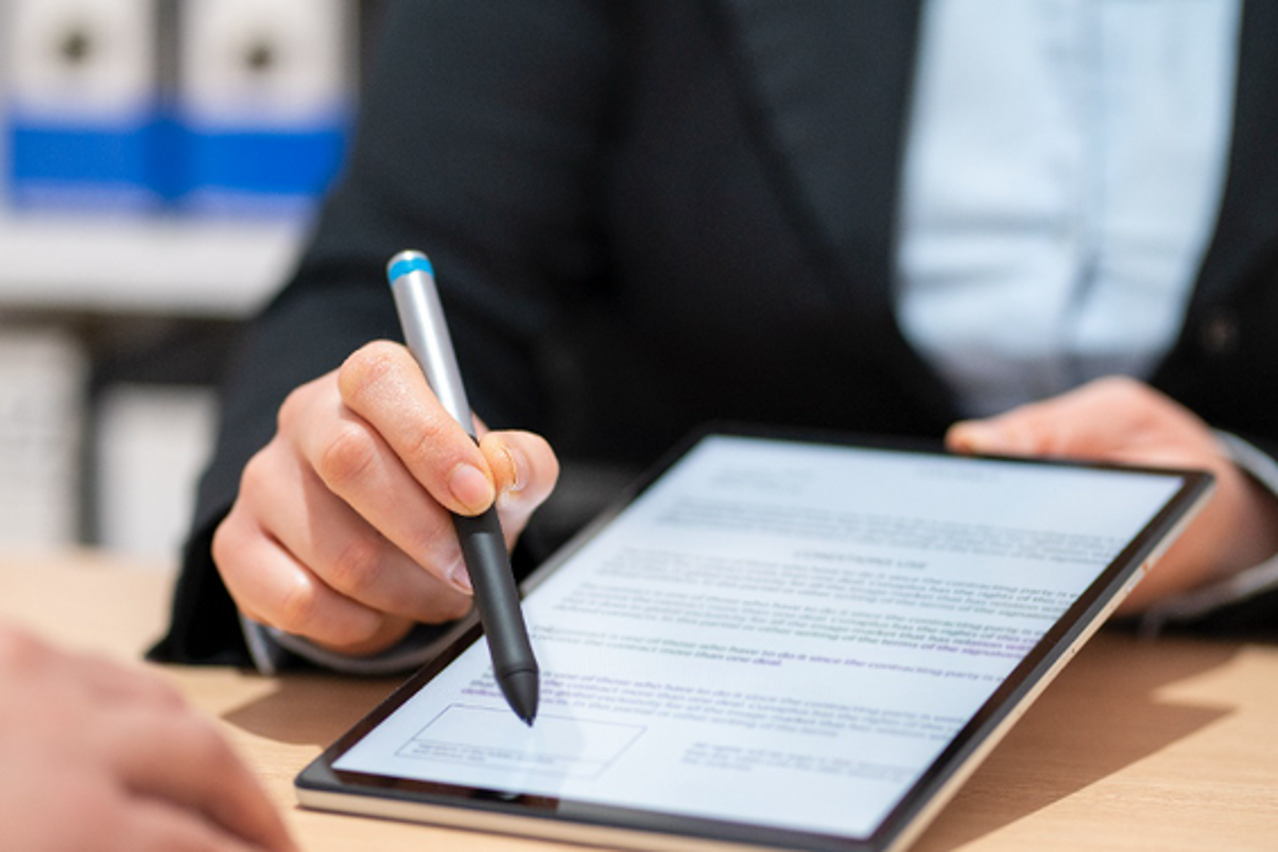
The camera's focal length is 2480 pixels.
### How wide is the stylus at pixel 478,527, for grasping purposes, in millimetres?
12

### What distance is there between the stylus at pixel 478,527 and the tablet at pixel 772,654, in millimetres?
95

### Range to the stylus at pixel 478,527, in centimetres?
74

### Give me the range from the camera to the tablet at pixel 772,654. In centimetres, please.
74

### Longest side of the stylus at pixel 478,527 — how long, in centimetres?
14

